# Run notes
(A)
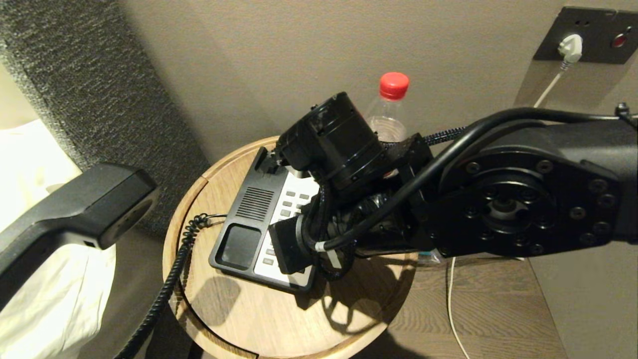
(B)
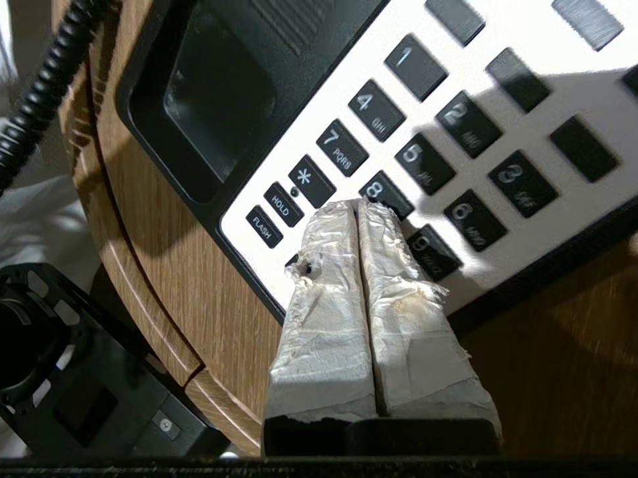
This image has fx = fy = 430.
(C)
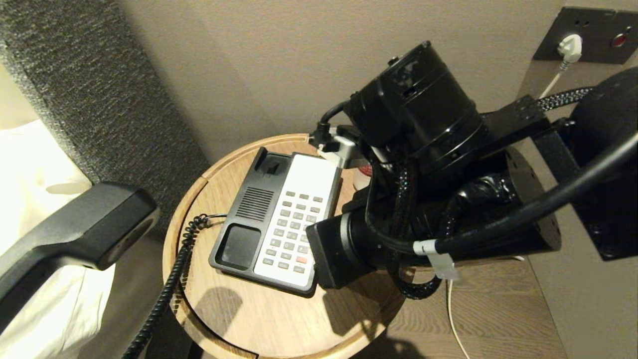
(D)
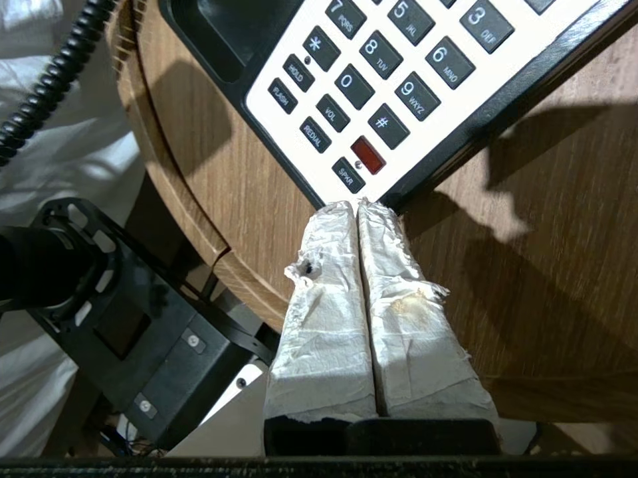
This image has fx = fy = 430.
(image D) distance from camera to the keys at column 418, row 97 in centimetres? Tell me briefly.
15.0 centimetres, roughly.

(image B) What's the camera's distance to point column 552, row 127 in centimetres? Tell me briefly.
Maybe 9.9 centimetres.

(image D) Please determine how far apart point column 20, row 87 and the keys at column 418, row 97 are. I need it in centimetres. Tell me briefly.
Somewhere around 41.0 centimetres.

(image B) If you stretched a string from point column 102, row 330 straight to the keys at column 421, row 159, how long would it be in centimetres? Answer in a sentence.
I'd say 41.3 centimetres.

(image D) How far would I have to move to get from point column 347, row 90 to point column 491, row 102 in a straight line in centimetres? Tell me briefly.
About 5.3 centimetres, straight-line.

